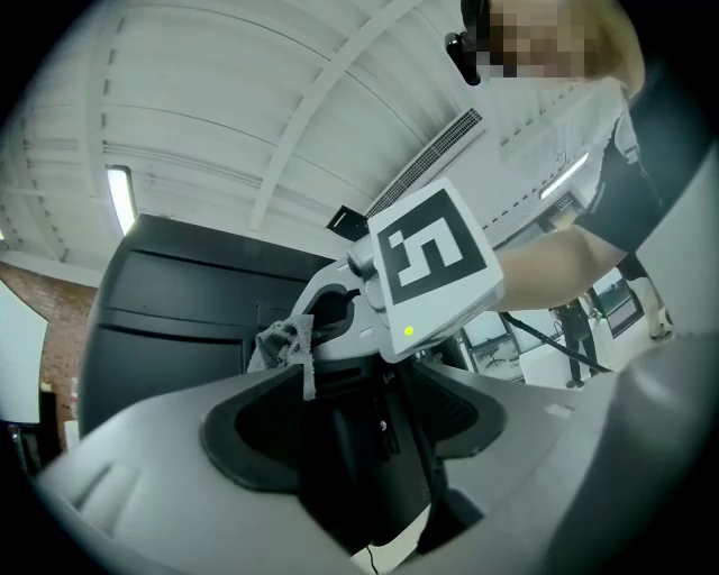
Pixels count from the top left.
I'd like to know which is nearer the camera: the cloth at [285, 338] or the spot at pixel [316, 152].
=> Between the cloth at [285, 338] and the spot at pixel [316, 152], the one that comes first in depth is the cloth at [285, 338].
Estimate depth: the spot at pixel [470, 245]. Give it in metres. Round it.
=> Relative to the camera, the spot at pixel [470, 245] sits at a depth of 0.07 m.
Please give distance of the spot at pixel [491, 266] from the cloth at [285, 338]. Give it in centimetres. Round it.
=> Straight-line distance, the spot at pixel [491, 266] to the cloth at [285, 338]: 16 cm.
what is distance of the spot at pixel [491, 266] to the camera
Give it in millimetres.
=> Measured from the camera, the spot at pixel [491, 266] is 63 mm away.
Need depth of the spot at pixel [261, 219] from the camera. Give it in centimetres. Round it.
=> Along the camera's viewing axis, the spot at pixel [261, 219] is 145 cm out.
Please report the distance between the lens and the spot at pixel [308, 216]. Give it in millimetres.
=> In this image, the depth of the spot at pixel [308, 216] is roughly 1723 mm.
